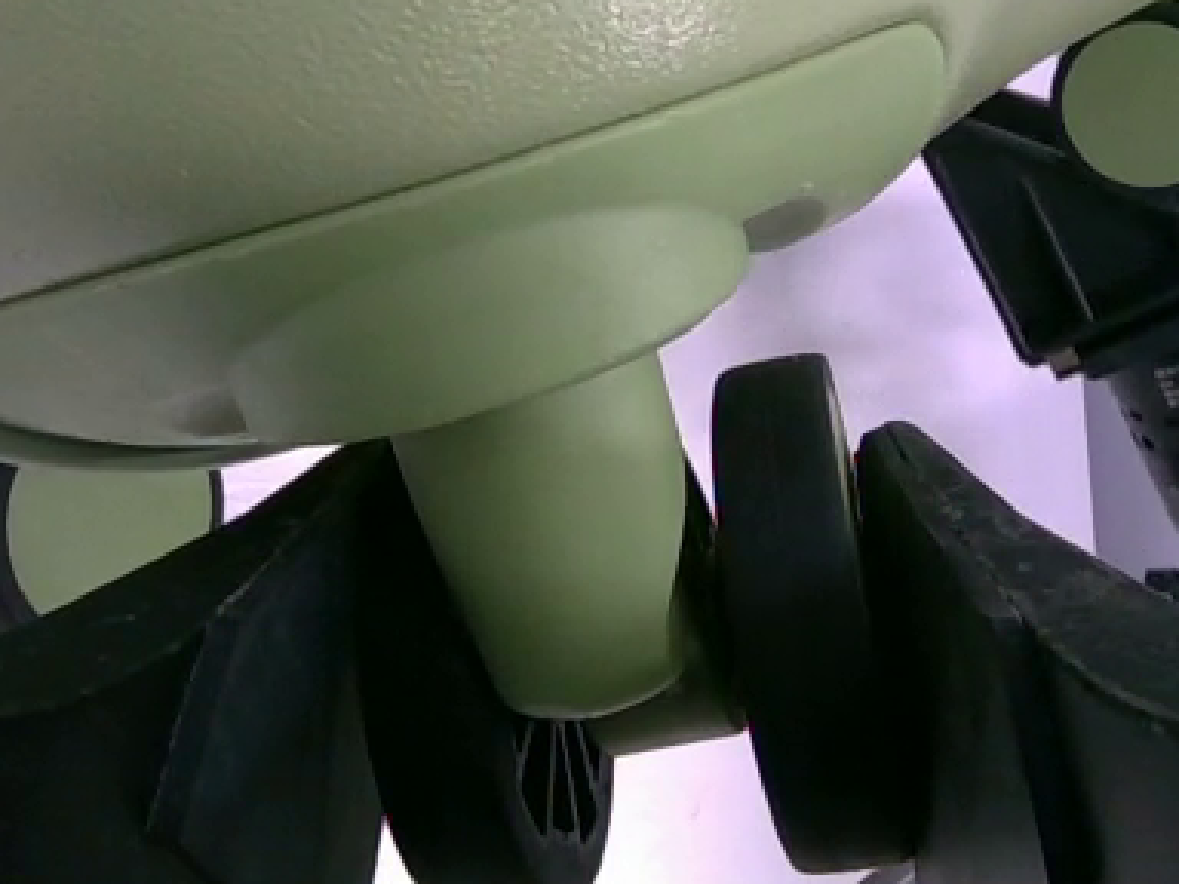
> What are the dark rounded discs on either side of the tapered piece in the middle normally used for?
They look like wheels, which let the thing they are attached to roll along a surface.
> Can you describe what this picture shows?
It is a close-up of black gripper fingers on either side of what looks like a black twin-wheel caster under a large pale green body, with a pale purplish background.
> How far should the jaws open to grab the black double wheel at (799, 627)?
1.4 cm
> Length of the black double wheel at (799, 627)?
5.1 cm
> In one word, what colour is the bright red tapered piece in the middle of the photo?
Green
